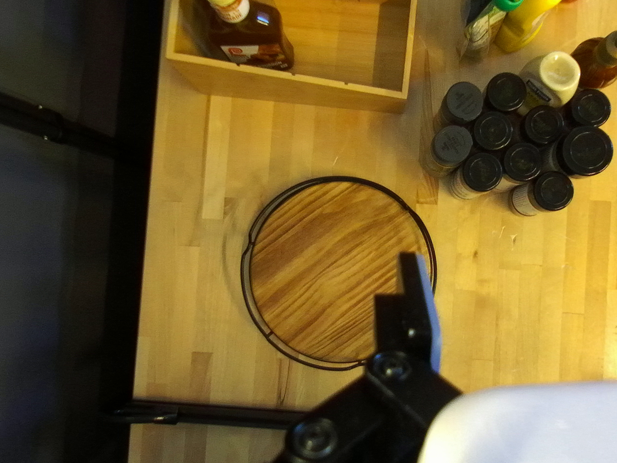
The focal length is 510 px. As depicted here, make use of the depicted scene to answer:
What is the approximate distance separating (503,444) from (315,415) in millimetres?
41

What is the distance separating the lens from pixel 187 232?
0.695 metres

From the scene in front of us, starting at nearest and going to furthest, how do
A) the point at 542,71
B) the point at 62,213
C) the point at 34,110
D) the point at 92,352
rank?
the point at 542,71
the point at 34,110
the point at 62,213
the point at 92,352

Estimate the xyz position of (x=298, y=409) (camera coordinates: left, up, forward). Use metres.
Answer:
(0.012, -0.233, 0.670)

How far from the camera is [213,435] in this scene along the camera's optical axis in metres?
0.681

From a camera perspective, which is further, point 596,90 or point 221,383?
point 221,383

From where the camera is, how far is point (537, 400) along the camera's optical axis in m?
0.075

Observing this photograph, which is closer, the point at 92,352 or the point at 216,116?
the point at 216,116

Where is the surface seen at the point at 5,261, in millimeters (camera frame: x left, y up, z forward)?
(377, -38, 678)

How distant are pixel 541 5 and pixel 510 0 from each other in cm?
6.1

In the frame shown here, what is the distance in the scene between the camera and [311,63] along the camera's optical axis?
675mm

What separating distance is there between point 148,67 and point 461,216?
0.620 m

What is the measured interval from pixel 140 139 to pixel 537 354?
742 mm

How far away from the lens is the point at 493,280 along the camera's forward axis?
647 millimetres

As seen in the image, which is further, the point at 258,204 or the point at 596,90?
the point at 258,204

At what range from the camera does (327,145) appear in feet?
2.225

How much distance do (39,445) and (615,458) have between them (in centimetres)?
84.2

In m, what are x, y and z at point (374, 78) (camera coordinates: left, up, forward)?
(-0.087, 0.201, 0.665)

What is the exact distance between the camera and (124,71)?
93.2cm

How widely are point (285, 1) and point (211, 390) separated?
0.522 metres

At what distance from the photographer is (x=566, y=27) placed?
64.6cm

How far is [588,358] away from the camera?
63.3cm

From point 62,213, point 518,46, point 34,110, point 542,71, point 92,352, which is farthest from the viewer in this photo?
point 92,352
